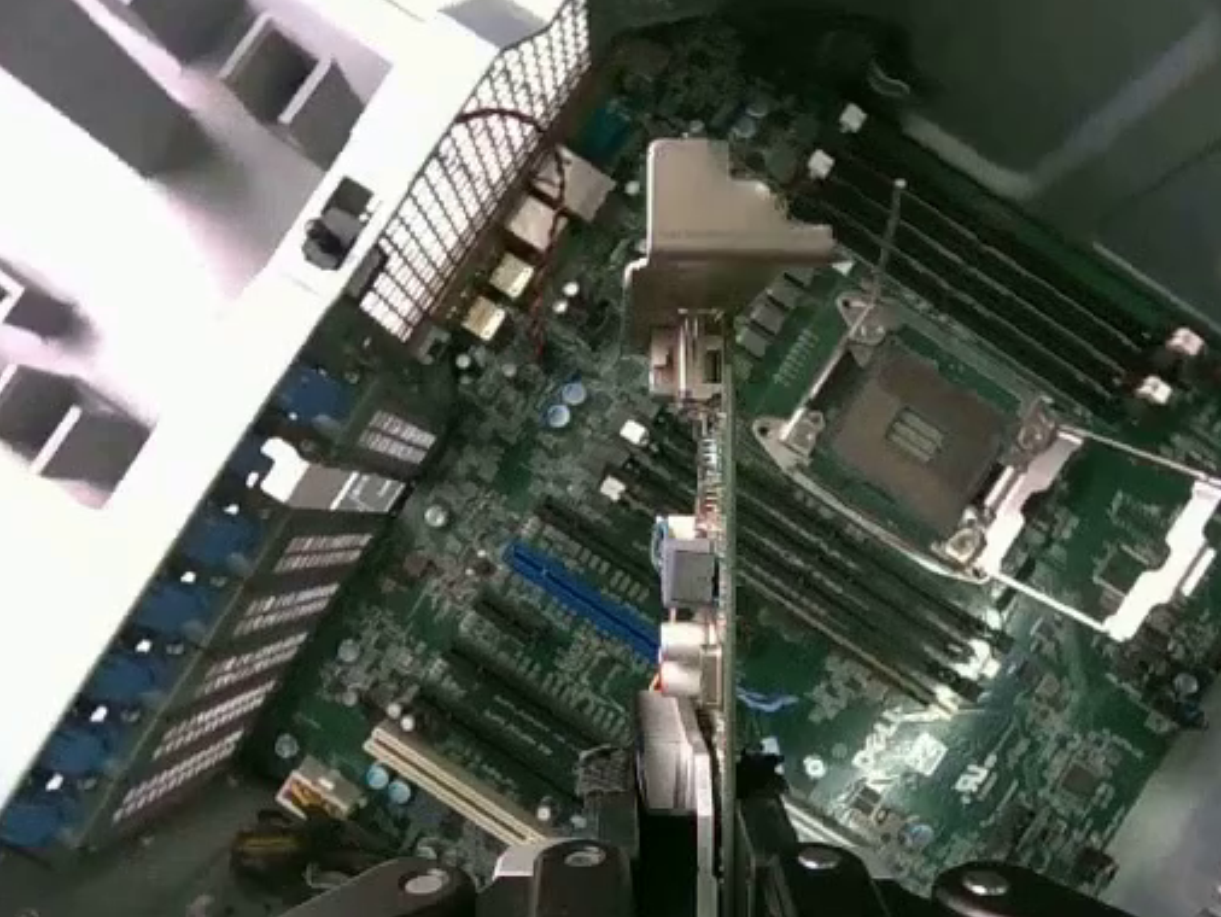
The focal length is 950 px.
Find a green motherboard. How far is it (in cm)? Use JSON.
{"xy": [949, 722], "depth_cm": 34.6}
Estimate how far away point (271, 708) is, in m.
0.346
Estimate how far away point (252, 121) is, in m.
0.364
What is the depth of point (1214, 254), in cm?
30.8
